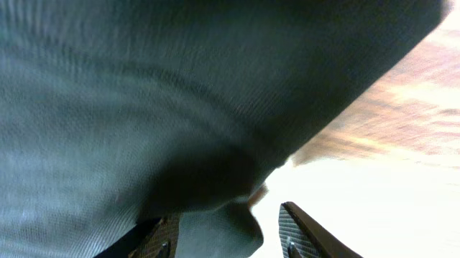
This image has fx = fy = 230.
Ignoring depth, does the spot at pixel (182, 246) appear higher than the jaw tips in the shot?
No.

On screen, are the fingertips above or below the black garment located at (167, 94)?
In the picture, the fingertips are below the black garment located at (167, 94).

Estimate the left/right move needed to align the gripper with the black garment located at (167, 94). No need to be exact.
Relative to the jaws, the side-to-side position of the black garment located at (167, 94) is 2 centimetres to the left.

